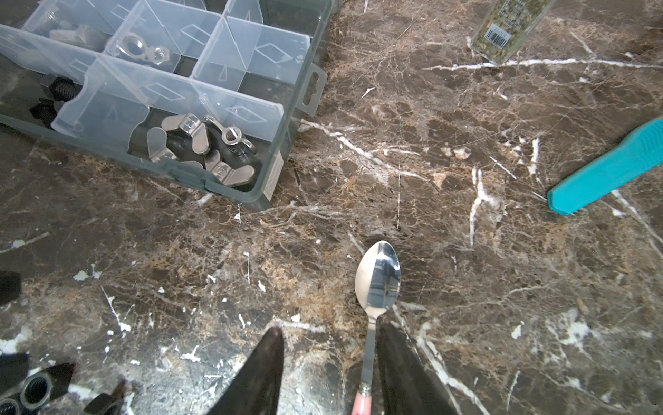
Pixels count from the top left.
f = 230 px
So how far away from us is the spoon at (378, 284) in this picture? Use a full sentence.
The spoon at (378, 284) sits 17.3 cm from the camera.
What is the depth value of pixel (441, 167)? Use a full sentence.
The z-distance from the camera to pixel (441, 167) is 22.1 cm.
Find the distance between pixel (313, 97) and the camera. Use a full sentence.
Pixel (313, 97) is at a depth of 19.1 cm.
